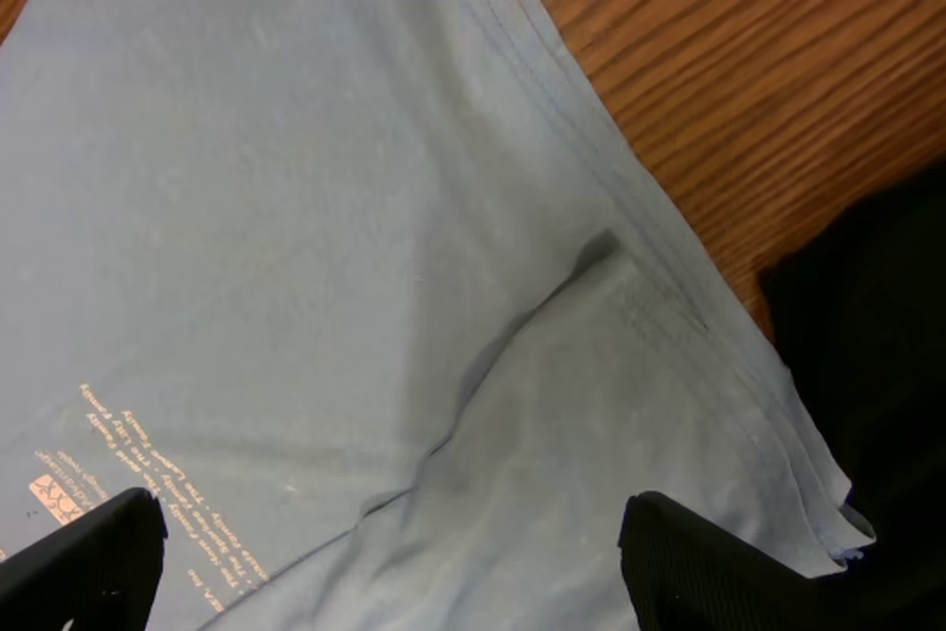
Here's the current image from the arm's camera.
Operator: Suppose you stand behind the camera facing the same way. Which shoulder, left or right, is the black garment @ [861, 297] farther from?
Robot: Left
Operator: Because of the black garment @ [861, 297], which side of the frame is the risky lane, right or left?
Robot: Right
